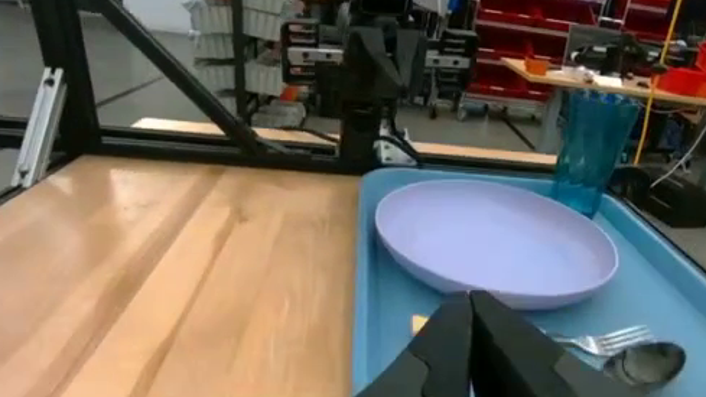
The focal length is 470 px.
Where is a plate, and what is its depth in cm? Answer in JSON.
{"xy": [474, 234], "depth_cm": 51.9}
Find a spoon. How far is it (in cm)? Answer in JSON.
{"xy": [647, 364], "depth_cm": 33.6}
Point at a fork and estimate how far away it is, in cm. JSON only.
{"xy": [599, 344], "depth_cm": 37.8}
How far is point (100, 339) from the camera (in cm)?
31.6
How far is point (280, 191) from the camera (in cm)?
56.1
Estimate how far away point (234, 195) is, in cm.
53.3
